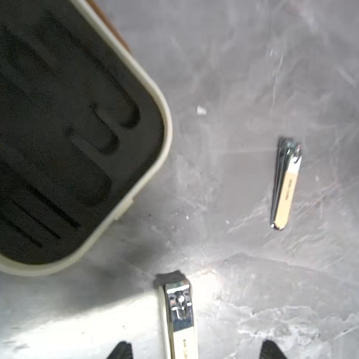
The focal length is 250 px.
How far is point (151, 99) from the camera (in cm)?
12.6
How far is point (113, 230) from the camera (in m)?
0.14
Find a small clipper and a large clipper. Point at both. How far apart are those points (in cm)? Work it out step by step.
Small clipper: pixel (286, 184), depth ~ 17.0 cm
Large clipper: pixel (182, 346), depth ~ 14.8 cm
Offset across the image ~ 11.5 cm
Depth offset = 17.0 - 14.8 = 2.2 cm
Distance = sqrt(offset across the image**2 + depth offset**2) = sqrt(11.5**2 + 2.2**2) = 11.7 cm
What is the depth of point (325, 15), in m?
0.18
